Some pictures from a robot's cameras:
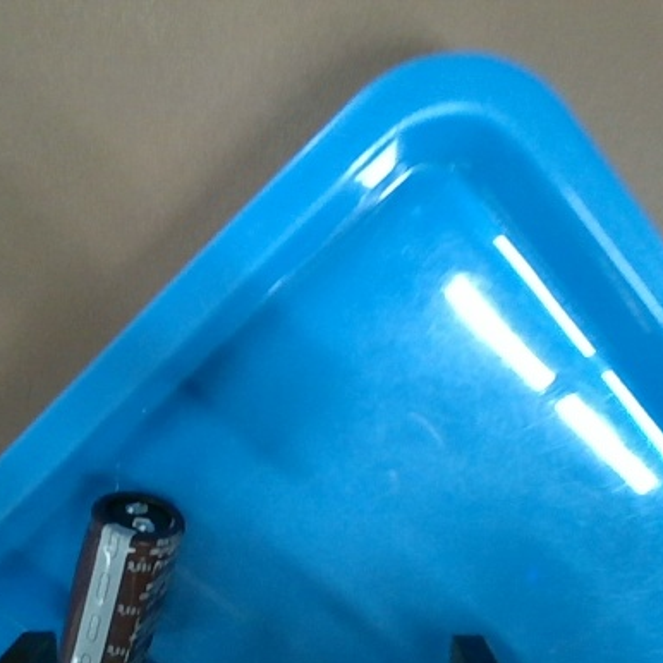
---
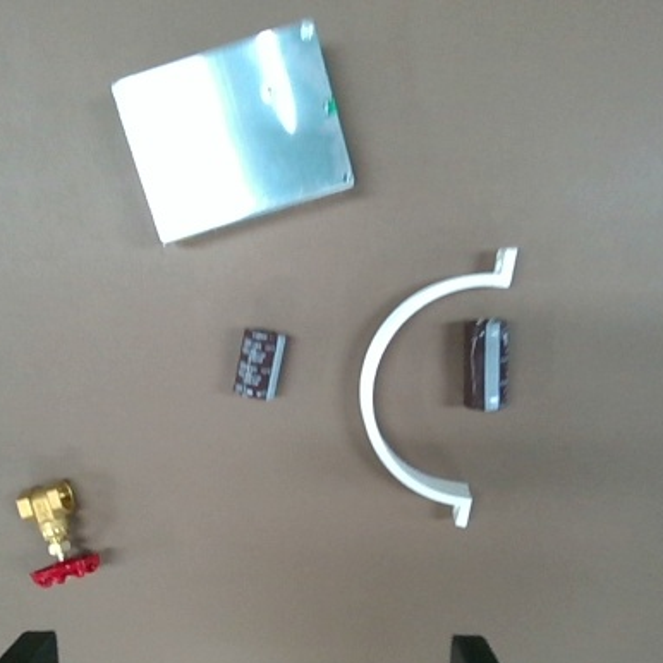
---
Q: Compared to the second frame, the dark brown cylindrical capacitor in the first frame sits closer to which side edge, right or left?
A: left
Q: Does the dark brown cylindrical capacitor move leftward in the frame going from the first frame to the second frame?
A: no
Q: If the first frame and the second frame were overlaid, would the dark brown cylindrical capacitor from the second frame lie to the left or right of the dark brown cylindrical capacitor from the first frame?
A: right
